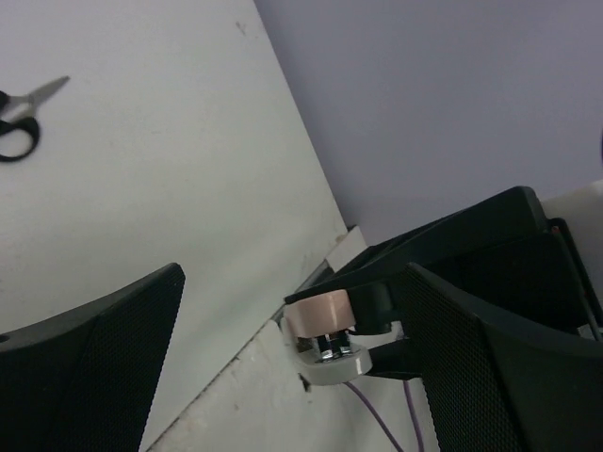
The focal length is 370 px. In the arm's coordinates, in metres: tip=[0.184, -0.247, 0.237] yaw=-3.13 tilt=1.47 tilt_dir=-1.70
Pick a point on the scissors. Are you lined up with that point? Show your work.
Scissors: at (24, 122)
Spot straight below the gripper: (26, 359)
Gap right in the picture ≈ -0.069 m
Gap up in the picture ≈ 0.173 m
Picture right, in the arm's axes = (cos(yaw), sin(yaw)) = (cos(-3.13), sin(-3.13)) = (-1.000, -0.012)
Picture up, in the arm's axes = (-sin(yaw), cos(yaw)) = (0.012, -1.000)
Move = gap right * picture right + gap up * picture up = -0.069 * (-1.000, -0.012) + 0.173 * (0.012, -1.000) = (0.071, -0.172) m
New position = tip + move = (0.184, -0.247) + (0.071, -0.172) = (0.255, -0.419) m
Distance to move = sqrt(0.071^2 + (-0.172)^2) = 0.186 m
Lined up (within 0.02 m)? 0.186 >= 0.02, so no
